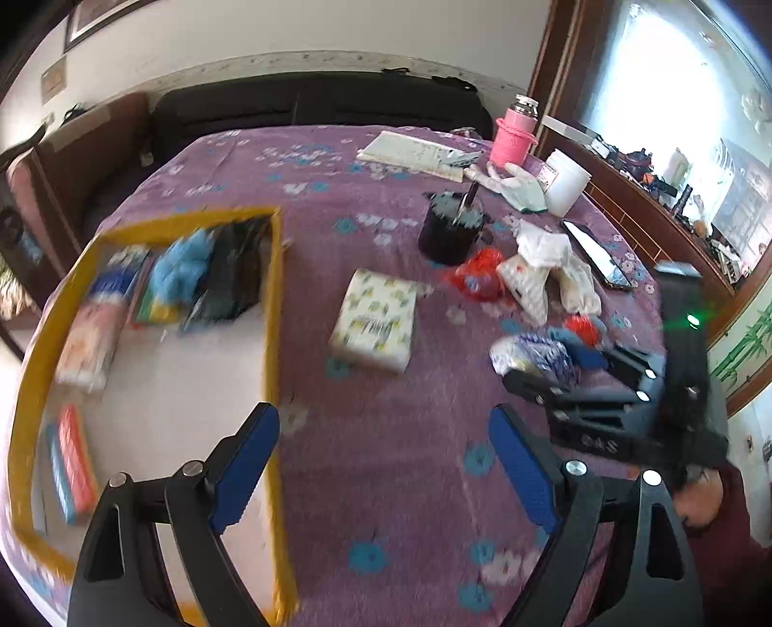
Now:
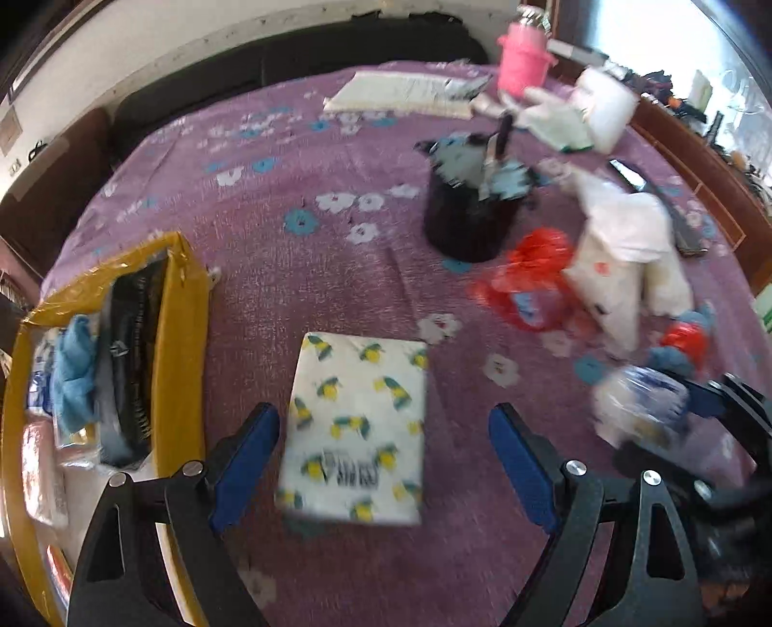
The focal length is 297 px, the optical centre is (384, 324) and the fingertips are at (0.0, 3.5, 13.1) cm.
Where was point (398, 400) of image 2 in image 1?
[402, 302]
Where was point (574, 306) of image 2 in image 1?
[504, 291]
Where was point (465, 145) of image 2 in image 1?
[451, 197]
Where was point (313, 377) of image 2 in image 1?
[361, 286]
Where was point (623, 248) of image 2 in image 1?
[534, 258]
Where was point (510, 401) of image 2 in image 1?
[460, 329]
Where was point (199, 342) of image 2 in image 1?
[281, 271]
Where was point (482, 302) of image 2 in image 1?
[449, 282]
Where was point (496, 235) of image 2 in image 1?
[461, 248]
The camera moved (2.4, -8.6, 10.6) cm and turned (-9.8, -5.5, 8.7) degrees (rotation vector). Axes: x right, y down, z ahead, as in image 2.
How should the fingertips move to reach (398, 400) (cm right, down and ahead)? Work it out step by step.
In image 1: (402, 302)
Lens distortion: small
Without the rotation = (402, 302) rotated by (9.8, 5.5, -8.7) degrees = (424, 245)
Shift in y = 245 - 400 = -155 px
Pixels from centre = 245 - 324 = -79 px
Depth = (focal length × move down - pixels from centre × move ahead) / shift = (297 × (-8.6) - (-79) × 10.6) / (-155) = (-2554.2 - (-837.4)) / (-155) = -1716.8 / (-155) = 11.1 cm
Right of the camera = (x - centre x) × depth / focal length = (398 - 384) × 11.1 / 297 = 0.5 cm
Down from the camera = (y - centre y) × depth / focal length = (400 - 324) × 11.1 / 297 = 2.8 cm
From the fingertips = (right, down, depth) - fingertips = (0.5, 2.8, 11.1) - (0.0, 3.5, 13.1) = (0.5, -0.7, -2.0) cm
Between the fingers? maybe
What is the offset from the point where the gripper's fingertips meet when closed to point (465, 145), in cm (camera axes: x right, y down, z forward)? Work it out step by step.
In image 1: (451, 197)
Lens distortion: too large to triangulate
Depth ≈ 14.7 cm
Right of the camera ≈ 4.8 cm
Down from the camera ≈ -10.5 cm
From the fingertips = (right, down, depth) - fingertips = (4.8, -10.5, 14.7) - (0.0, 3.5, 13.1) = (4.8, -14.0, 1.6) cm
Between the fingers? no
